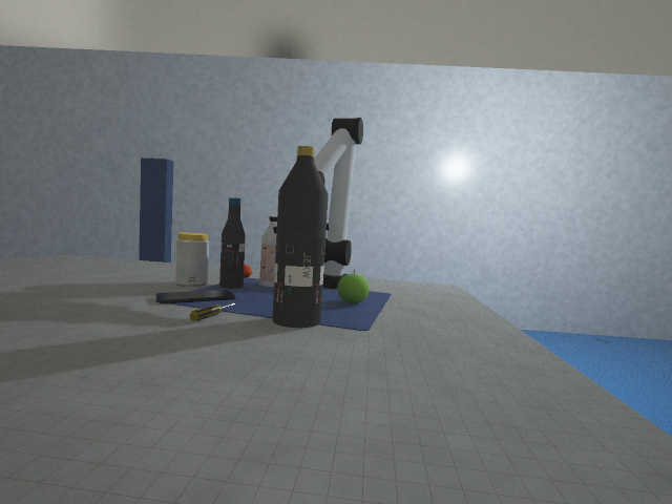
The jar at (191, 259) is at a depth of 0.893 m.
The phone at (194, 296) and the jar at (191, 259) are 0.171 m apart.
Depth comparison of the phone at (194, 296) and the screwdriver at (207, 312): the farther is the phone.
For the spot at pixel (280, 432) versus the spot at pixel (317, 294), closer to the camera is the spot at pixel (280, 432).
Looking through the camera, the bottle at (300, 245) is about 0.593 m away.
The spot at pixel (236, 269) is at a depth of 0.906 m.
